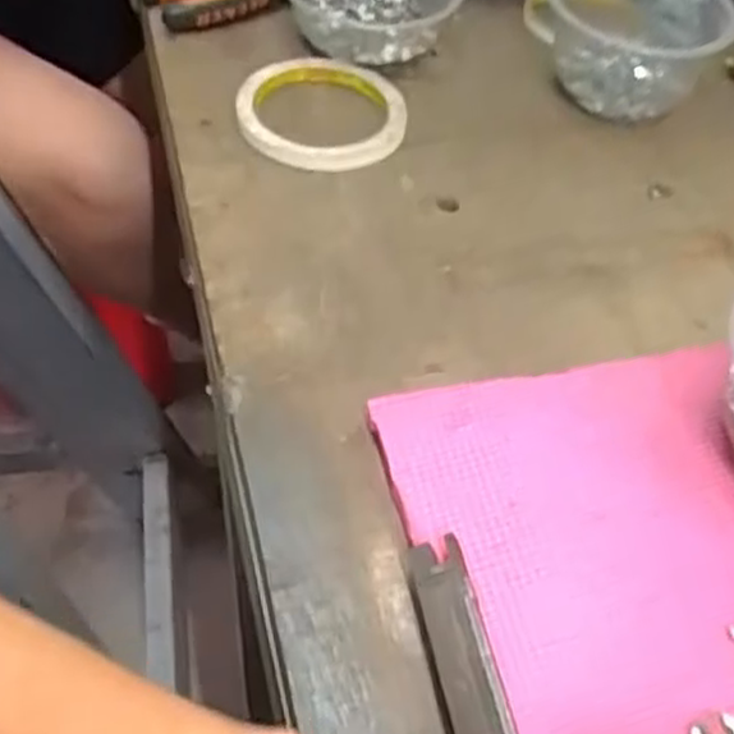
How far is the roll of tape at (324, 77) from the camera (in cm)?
55.2
